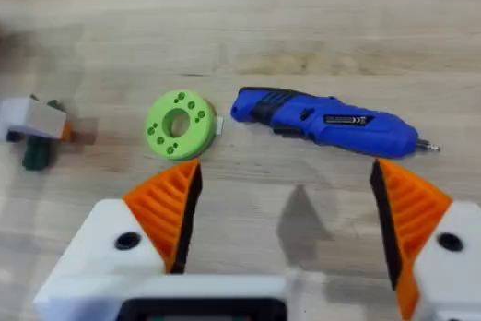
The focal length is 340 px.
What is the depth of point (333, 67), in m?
0.409
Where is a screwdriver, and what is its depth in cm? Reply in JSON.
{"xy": [324, 125], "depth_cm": 33.3}
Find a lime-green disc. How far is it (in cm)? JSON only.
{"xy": [178, 125], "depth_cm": 43.1}
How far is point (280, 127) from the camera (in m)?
0.356
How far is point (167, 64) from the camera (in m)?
0.460
